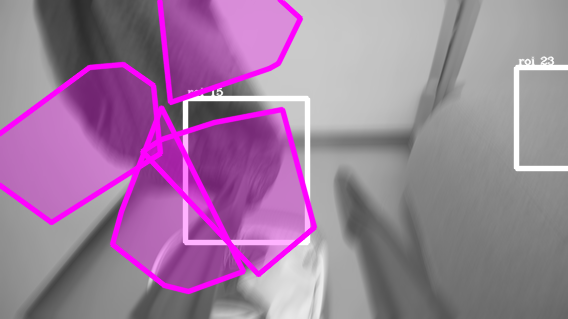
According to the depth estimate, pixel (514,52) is 53 cm from the camera.
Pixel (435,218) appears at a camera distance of 36 cm.
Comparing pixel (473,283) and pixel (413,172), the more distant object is pixel (413,172).
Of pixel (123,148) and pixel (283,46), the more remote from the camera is pixel (283,46).
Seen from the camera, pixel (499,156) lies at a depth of 26 cm.
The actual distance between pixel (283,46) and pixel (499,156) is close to 55 cm.
